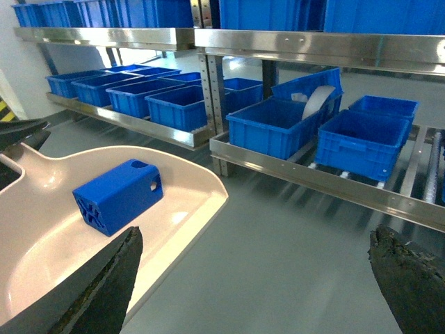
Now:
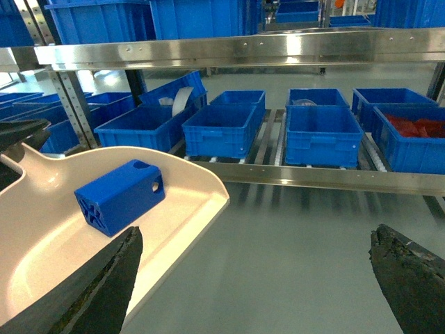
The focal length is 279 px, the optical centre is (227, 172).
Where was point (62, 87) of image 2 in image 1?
[207, 70]
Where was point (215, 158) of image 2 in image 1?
[347, 173]
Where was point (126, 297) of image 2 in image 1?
on the gripper
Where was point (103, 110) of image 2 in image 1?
[233, 97]
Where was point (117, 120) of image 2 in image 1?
[247, 110]
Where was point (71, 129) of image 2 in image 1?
[204, 110]
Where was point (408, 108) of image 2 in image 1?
out of view
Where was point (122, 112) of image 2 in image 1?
[250, 100]
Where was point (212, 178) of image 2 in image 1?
moved
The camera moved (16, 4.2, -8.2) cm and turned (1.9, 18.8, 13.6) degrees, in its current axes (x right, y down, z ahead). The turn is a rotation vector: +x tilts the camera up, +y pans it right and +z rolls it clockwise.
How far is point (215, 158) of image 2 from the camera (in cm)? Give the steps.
Same point in image 1: (347, 173)
Lens distortion: small
Without the rotation = (347, 173) rotated by (-1.9, -18.8, -13.6) degrees = (248, 166)
Parallax in x = 248 - 215 = 33 px
Pixels from centre = 248 - 227 = 21 px
Depth = (focal length * move right - pixels from centre * move ahead) / parallax = (279 * 16 - 21 * (-8.2)) / 33 = (4464 - (-172.2)) / 33 = 4636.2 / 33 = 140.5 cm
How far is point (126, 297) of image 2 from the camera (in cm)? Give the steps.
Same point in image 1: it moves with the camera, so can't triangulate
Depth ≈ 8.8 cm
